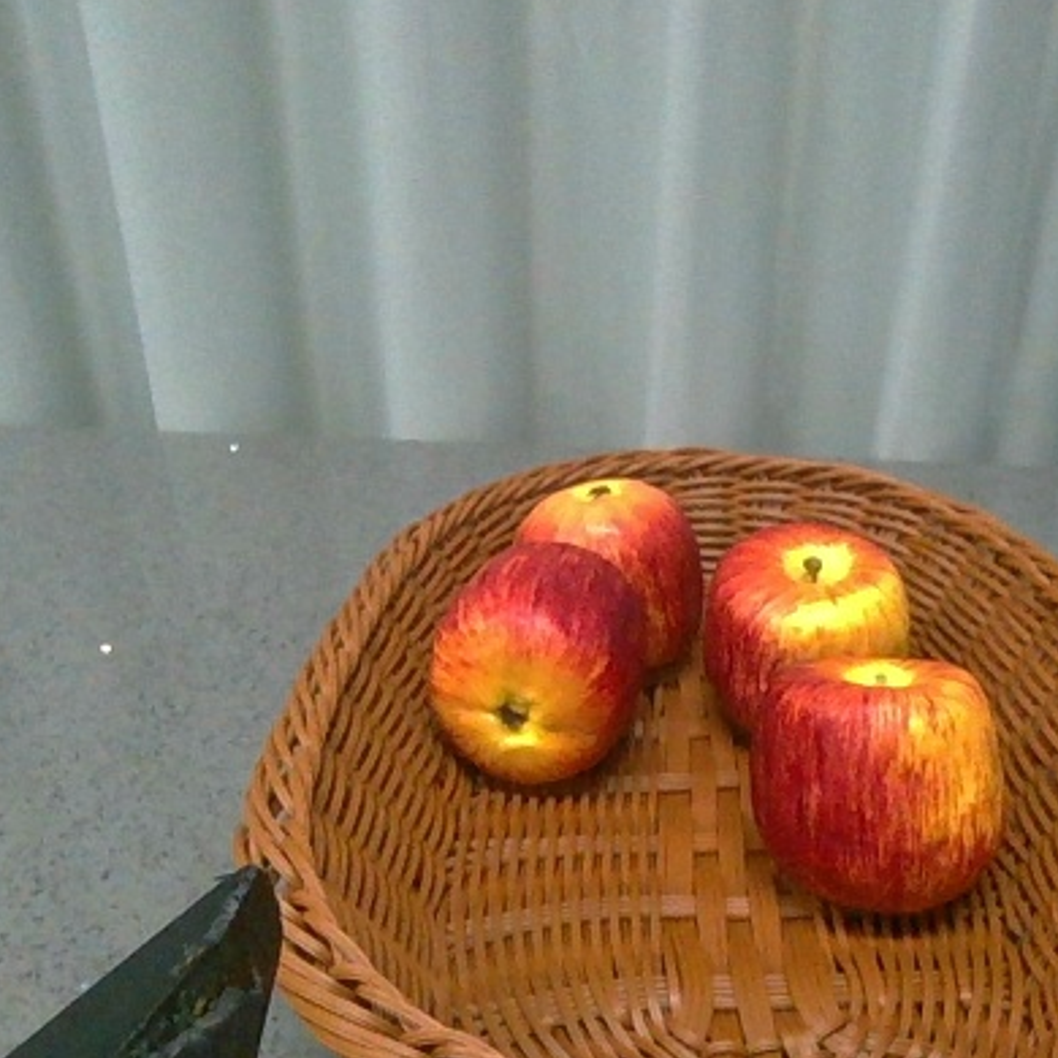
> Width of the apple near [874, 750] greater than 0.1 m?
No.
